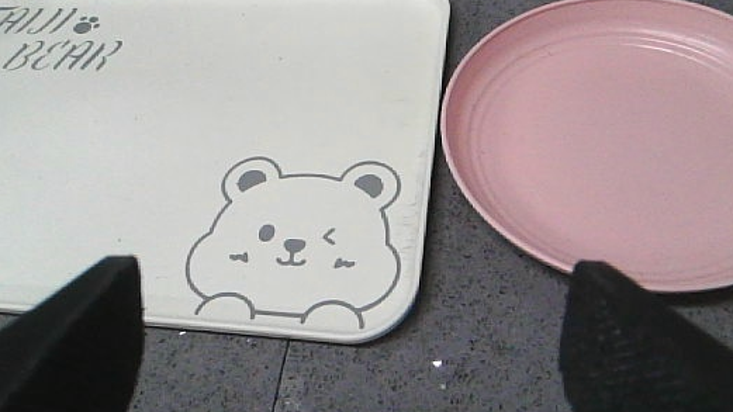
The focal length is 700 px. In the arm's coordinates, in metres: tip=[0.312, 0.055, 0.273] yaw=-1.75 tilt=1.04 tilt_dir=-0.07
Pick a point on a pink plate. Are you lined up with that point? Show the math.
Pink plate: at (626, 130)
Spot straight below the gripper: below the picture
Gap right in the picture ≈ 0.118 m
Gap up in the picture ≈ 0.193 m
Picture right, in the arm's axes = (cos(yaw), sin(yaw)) = (cos(-1.75), sin(-1.75)) = (-0.178, -0.984)
Picture up, in the arm's axes = (-sin(yaw), cos(yaw)) = (0.984, -0.178)
Move = gap right * picture right + gap up * picture up = 0.118 * (-0.178, -0.984) + 0.193 * (0.984, -0.178) = (0.169, -0.150) m
Goal = tip + move = (0.312, 0.055) + (0.169, -0.150) = (0.481, -0.095) m
Distance to move = sqrt(0.169^2 + (-0.150)^2) = 0.226 m
Lined up (within 0.02 m)? 0.226 >= 0.02, so no
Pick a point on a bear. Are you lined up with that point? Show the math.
Bear: at (297, 245)
Spot straight below the gripper: below the picture
Gap right in the picture ≈ -0.065 m
Gap up in the picture ≈ 0.131 m
Picture right, in the arm's axes = (cos(yaw), sin(yaw)) = (cos(-1.75), sin(-1.75)) = (-0.178, -0.984)
Picture up, in the arm's axes = (-sin(yaw), cos(yaw)) = (0.984, -0.178)
Move = gap right * picture right + gap up * picture up = -0.065 * (-0.178, -0.984) + 0.131 * (0.984, -0.178) = (0.140, 0.041) m
Goal = tip + move = (0.312, 0.055) + (0.140, 0.041) = (0.452, 0.096) m
Distance to move = sqrt(0.140^2 + 0.041^2) = 0.146 m
Lined up (within 0.02 m)? 0.146 >= 0.02, so no
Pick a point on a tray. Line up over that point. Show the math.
Tray: at (228, 132)
Spot straight below the gripper: below the picture
Gap right in the picture ≈ -0.115 m
Gap up in the picture ≈ 0.216 m
Picture right, in the arm's axes = (cos(yaw), sin(yaw)) = (cos(-1.75), sin(-1.75)) = (-0.178, -0.984)
Picture up, in the arm's axes = (-sin(yaw), cos(yaw)) = (0.984, -0.178)
Move = gap right * picture right + gap up * picture up = -0.115 * (-0.178, -0.984) + 0.216 * (0.984, -0.178) = (0.233, 0.075) m
Goal = tip + move = (0.312, 0.055) + (0.233, 0.075) = (0.545, 0.130) m
Distance to move = sqrt(0.233^2 + 0.075^2) = 0.245 m
Lined up already (within 0.02 m)? 0.245 >= 0.02, so no
